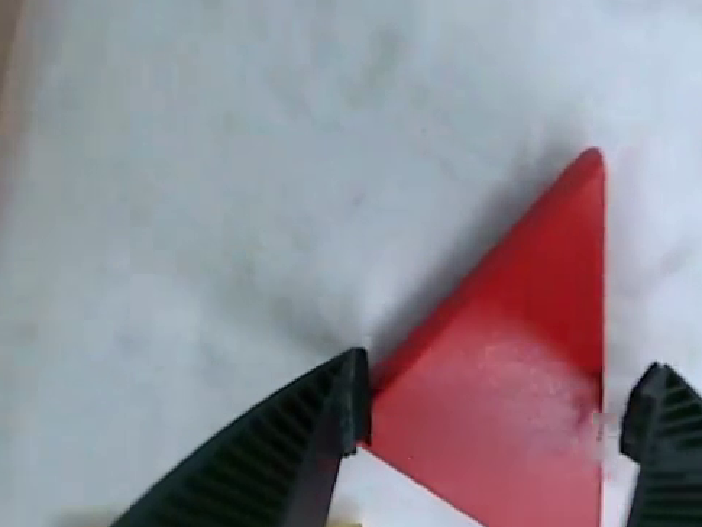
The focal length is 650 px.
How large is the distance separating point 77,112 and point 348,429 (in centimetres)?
6.7

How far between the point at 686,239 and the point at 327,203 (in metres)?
0.059

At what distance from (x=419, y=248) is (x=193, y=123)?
0.135 feet

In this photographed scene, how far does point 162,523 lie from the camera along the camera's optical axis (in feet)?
0.280

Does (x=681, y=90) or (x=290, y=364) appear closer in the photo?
(x=681, y=90)

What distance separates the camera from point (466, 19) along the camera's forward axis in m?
0.094

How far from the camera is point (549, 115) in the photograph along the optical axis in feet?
0.321

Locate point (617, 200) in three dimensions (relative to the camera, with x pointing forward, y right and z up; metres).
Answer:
(0.102, 0.043, 0.010)

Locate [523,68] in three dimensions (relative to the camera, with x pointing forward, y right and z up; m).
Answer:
(0.096, 0.026, 0.029)

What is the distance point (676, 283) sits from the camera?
0.349 ft

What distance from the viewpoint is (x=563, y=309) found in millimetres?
106

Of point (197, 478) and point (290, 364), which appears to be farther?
point (290, 364)

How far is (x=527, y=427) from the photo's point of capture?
11.7 centimetres

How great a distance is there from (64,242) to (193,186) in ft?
0.085

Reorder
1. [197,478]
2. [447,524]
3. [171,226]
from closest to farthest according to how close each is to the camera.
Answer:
[197,478], [171,226], [447,524]

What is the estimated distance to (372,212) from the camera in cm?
10.8

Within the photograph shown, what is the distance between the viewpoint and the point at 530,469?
4.75 inches

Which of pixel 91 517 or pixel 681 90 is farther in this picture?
pixel 91 517

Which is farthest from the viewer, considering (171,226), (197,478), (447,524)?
(447,524)

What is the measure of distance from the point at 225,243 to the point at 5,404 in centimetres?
5.8

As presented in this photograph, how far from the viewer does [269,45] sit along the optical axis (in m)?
0.099

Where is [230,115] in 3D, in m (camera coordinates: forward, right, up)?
(0.104, -0.019, 0.023)
